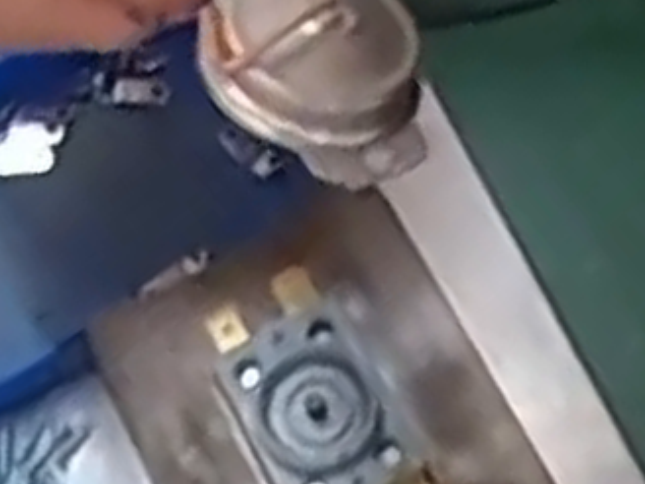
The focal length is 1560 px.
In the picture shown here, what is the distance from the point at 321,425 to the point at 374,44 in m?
0.112

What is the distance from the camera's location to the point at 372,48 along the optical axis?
181mm

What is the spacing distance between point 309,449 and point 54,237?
88mm

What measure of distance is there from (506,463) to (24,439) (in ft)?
0.335

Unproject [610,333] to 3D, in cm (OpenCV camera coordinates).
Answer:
(6.2, 2.0, 33.6)

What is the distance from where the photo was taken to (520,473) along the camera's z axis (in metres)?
0.278

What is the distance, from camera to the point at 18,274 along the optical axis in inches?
13.19

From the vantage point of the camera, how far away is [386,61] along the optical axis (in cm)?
18.1

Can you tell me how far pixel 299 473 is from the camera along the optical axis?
0.277m

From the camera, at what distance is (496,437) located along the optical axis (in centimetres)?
28.0

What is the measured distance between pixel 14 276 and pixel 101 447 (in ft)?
0.144

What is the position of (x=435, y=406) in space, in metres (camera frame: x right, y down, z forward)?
(0.021, 0.030, 0.289)

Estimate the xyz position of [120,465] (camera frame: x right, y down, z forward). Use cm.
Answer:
(-4.0, 4.5, 31.6)

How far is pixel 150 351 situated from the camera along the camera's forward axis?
298 mm

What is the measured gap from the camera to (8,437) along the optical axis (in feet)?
1.053

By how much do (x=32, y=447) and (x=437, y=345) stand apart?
8.8cm

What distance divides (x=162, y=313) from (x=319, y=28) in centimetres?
13.0

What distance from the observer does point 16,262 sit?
33.5 centimetres
